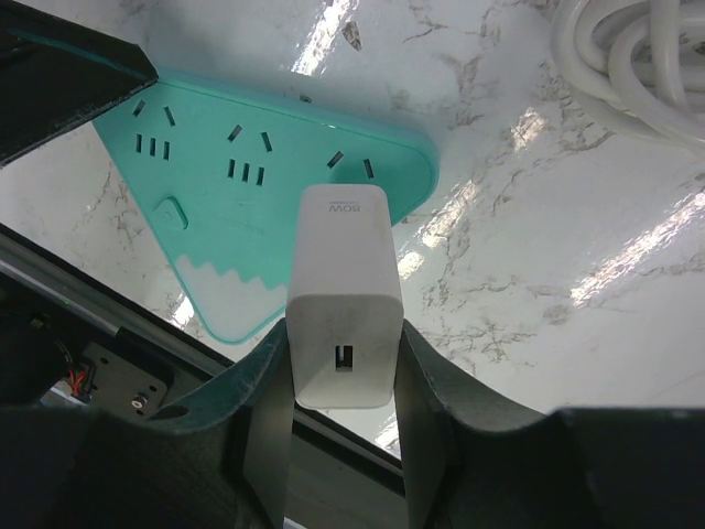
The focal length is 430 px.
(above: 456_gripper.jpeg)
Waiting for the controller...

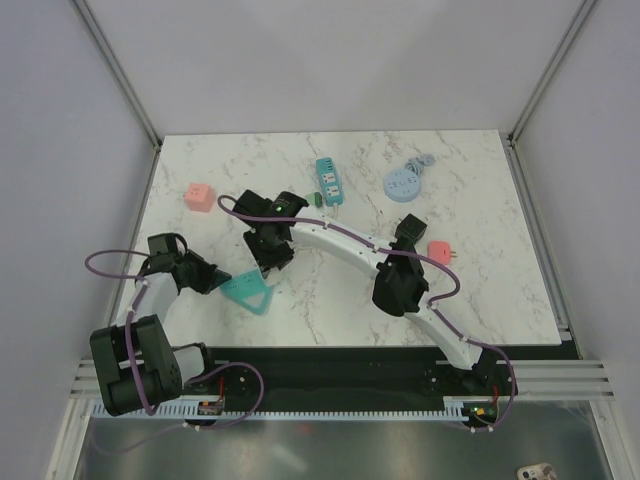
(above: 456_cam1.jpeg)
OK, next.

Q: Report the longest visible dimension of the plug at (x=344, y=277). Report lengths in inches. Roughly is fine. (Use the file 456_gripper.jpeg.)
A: ~3 inches
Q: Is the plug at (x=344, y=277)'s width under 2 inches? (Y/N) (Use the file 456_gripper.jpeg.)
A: Y
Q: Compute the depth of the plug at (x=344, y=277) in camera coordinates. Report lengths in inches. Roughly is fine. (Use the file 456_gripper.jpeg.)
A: ~5 inches
